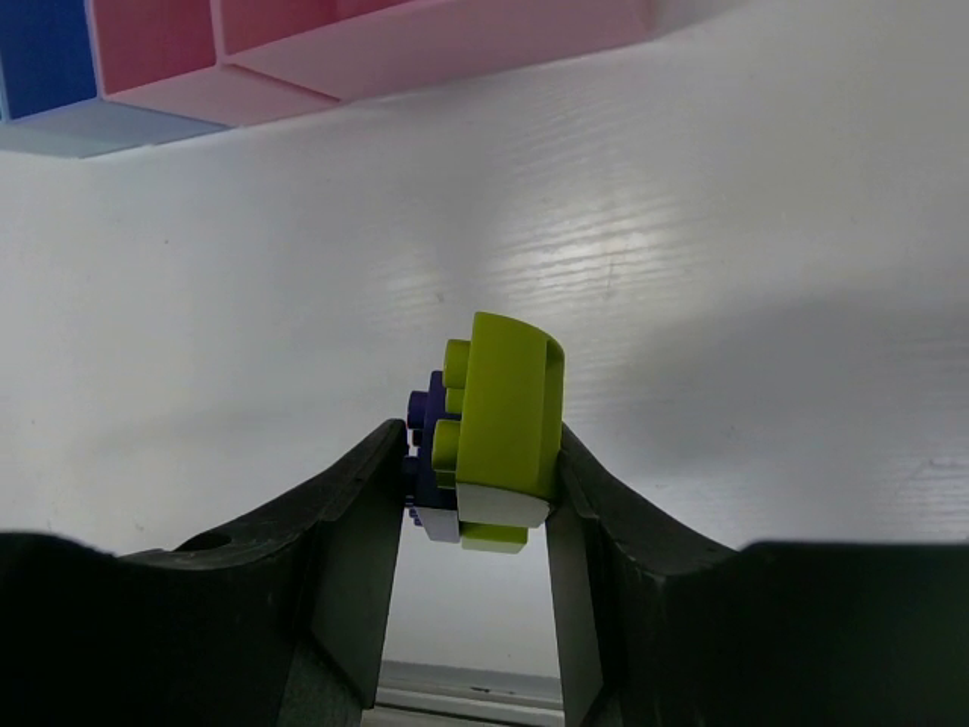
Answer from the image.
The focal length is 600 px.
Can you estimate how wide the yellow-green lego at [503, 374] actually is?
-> 0.022 metres
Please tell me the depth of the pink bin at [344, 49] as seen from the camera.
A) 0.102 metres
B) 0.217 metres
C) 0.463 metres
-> B
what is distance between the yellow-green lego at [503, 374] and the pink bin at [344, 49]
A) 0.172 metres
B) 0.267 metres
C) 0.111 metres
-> A
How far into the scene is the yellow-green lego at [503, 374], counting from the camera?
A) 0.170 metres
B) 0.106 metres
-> B
